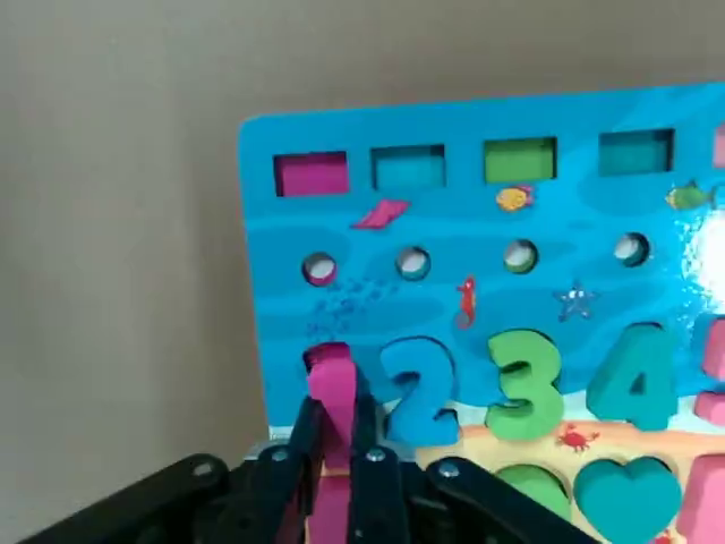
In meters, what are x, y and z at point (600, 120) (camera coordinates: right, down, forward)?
(0.084, -0.056, 0.155)

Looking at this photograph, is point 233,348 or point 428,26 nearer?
point 428,26

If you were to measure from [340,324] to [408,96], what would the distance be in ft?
0.287

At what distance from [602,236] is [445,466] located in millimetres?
108

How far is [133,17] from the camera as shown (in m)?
0.154

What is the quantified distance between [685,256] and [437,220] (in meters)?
0.094

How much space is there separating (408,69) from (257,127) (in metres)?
0.058

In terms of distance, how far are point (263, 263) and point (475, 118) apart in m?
0.093

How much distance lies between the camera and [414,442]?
0.170 m

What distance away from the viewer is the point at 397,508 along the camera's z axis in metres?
0.082

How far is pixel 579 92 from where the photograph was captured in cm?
15.7

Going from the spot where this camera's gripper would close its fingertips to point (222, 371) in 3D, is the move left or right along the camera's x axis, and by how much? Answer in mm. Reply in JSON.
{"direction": "left", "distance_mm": 49}

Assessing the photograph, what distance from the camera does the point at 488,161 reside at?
6.31 inches

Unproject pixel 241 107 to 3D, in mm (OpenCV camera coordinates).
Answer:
(-45, -62, 159)

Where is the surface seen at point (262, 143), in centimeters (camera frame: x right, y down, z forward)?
(-3.7, -4.9, 15.8)

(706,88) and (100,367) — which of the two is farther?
(100,367)

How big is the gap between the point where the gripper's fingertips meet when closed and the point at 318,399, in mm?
11

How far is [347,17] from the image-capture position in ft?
0.504

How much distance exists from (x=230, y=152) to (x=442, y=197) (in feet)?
0.262

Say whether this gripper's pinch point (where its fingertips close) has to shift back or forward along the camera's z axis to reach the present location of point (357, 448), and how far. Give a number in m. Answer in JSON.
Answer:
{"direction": "back", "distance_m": 0.040}

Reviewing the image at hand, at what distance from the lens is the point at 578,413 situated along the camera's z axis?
17.3 cm

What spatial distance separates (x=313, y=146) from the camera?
0.158 metres

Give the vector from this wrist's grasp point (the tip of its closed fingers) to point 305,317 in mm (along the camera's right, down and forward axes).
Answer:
(-14, -35, 12)

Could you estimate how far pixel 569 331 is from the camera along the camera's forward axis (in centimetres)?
16.8
